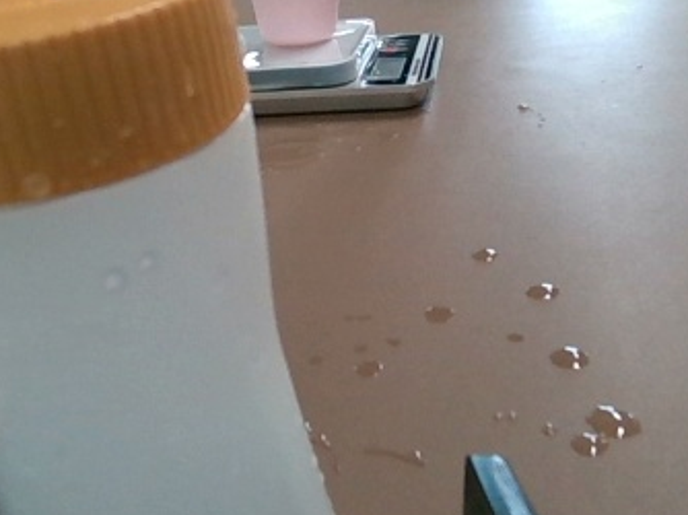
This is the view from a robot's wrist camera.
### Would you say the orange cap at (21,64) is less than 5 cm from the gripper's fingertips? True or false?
False

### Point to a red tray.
Not visible

